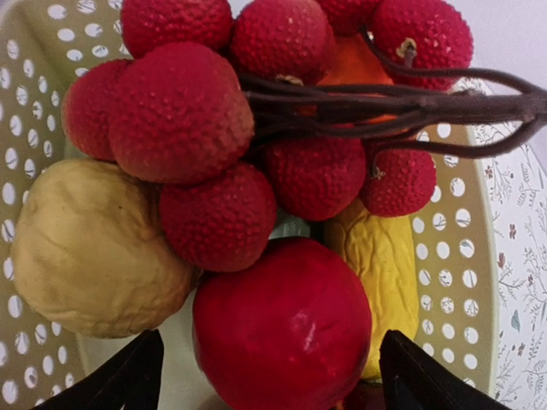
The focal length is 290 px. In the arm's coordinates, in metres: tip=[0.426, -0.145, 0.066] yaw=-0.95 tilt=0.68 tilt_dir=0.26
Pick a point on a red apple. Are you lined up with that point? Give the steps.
Red apple: pixel (284, 325)
Where the gripper would land if it went straight down: (271, 348)
Error right in the picture ≈ 0.001 m
Error up in the picture ≈ 0.010 m
Picture right, in the arm's axes = (cos(yaw), sin(yaw)) = (cos(-0.95), sin(-0.95)) = (0.582, -0.813)
Picture up, in the arm's axes = (-sin(yaw), cos(yaw)) = (0.813, 0.582)
Move = error right · picture right + error up · picture up = 0.001 · (0.582, -0.813) + 0.010 · (0.813, 0.582) = (0.009, 0.005) m
New position = tip + move = (0.426, -0.145) + (0.009, 0.005) = (0.435, -0.140) m
Distance to move = √(0.009² + 0.005²) = 0.010 m
Lined up (within 0.02 m)? 0.010 < 0.02, so yes
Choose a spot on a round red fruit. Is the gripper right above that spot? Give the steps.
Round red fruit: pixel (183, 124)
Where the gripper would land if it went straight down: (271, 348)
Error right in the picture ≈ -0.032 m
Error up in the picture ≈ 0.061 m
Picture right, in the arm's axes = (cos(yaw), sin(yaw)) = (cos(-0.95), sin(-0.95)) = (0.582, -0.813)
Picture up, in the arm's axes = (-sin(yaw), cos(yaw)) = (0.813, 0.582)
Move = error right · picture right + error up · picture up = -0.032 · (0.582, -0.813) + 0.061 · (0.813, 0.582) = (0.031, 0.062) m
New position = tip + move = (0.426, -0.145) + (0.031, 0.062) = (0.457, -0.083) m
Distance to move = √(0.031² + 0.062²) = 0.069 m
Lined up (within 0.02 m)? 0.069 ≥ 0.02, so no
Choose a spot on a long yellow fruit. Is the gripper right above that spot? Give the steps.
Long yellow fruit: pixel (373, 243)
Where the gripper would land if it went straight down: (271, 348)
Error right in the picture ≈ 0.055 m
Error up in the picture ≈ 0.038 m
Picture right, in the arm's axes = (cos(yaw), sin(yaw)) = (cos(-0.95), sin(-0.95)) = (0.582, -0.813)
Picture up, in the arm's axes = (-sin(yaw), cos(yaw)) = (0.813, 0.582)
Move = error right · picture right + error up · picture up = 0.055 · (0.582, -0.813) + 0.038 · (0.813, 0.582) = (0.063, -0.023) m
New position = tip + move = (0.426, -0.145) + (0.063, -0.023) = (0.489, -0.168) m
Distance to move = √(0.063² + (-0.023)²) = 0.067 m
Lined up (within 0.02 m)? 0.067 ≥ 0.02, so no
